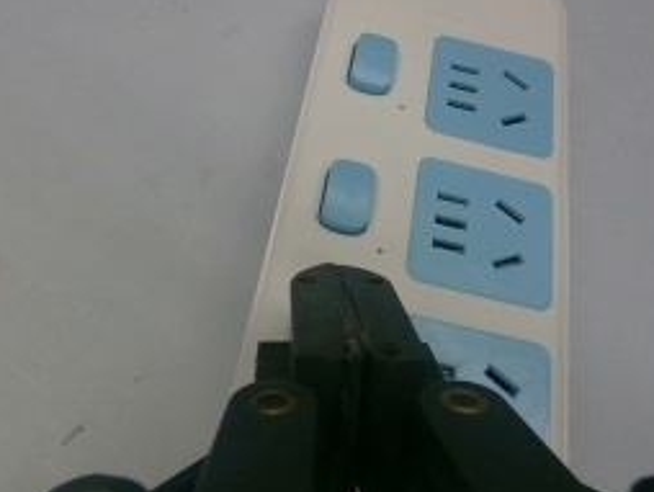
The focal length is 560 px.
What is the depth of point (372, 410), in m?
0.074
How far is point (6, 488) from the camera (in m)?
0.125
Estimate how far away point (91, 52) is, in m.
0.176
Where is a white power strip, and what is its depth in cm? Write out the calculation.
Pixel: (426, 191)
Opposite edges: (290, 162), (564, 222)
Apparent span = √((564 - 290)² + (222 - 162)²) = 280 px
Actual span ≈ 6.8 cm
Depth = focal length · actual span / apparent span = 560 · 6.8 / 280 = 13.6 cm
